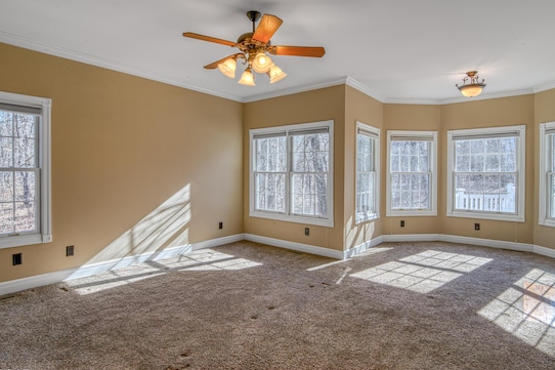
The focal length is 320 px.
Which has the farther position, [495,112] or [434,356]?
[495,112]

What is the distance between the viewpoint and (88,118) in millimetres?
3969

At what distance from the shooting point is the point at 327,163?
506cm

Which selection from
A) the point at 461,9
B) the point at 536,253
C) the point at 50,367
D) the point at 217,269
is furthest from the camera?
the point at 536,253

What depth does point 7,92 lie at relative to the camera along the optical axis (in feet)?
11.1

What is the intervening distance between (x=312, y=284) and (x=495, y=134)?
4287mm

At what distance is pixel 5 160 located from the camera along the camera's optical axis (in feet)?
11.3

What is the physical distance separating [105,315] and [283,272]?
2068 millimetres

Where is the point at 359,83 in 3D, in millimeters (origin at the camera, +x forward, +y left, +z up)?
(4918, -1296, 1596)

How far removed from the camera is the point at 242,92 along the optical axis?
222 inches

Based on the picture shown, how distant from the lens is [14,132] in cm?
351

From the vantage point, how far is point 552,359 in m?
2.30

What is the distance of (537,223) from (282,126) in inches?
177

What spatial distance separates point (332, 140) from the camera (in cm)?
488

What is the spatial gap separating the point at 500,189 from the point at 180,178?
17.9 feet

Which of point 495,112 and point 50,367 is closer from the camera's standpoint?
point 50,367

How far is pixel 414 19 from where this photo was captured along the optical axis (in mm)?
2850

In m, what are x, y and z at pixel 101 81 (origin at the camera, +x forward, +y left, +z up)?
(4.07, 2.26, 1.34)

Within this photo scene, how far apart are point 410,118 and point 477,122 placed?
3.72 ft

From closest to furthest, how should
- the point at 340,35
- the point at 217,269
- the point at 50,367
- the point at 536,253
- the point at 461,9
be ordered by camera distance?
1. the point at 50,367
2. the point at 461,9
3. the point at 340,35
4. the point at 217,269
5. the point at 536,253

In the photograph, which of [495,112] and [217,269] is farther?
[495,112]

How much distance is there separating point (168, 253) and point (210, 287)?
153cm

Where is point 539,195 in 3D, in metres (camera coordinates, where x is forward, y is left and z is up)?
(5.08, -4.23, -0.16)
